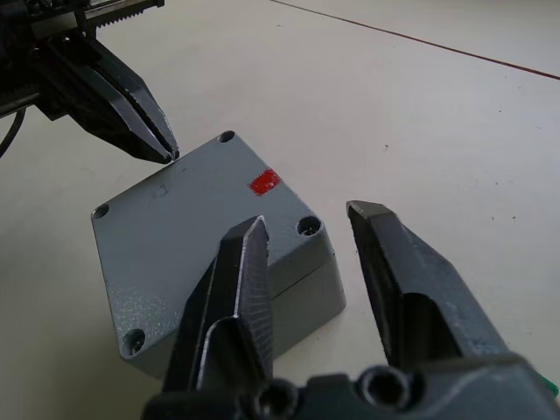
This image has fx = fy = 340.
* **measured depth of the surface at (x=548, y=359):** 112 mm.
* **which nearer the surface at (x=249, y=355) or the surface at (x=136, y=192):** The surface at (x=249, y=355).
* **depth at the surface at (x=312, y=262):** 115 mm.
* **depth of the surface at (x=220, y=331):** 63 mm.
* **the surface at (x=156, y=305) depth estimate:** 113 mm.
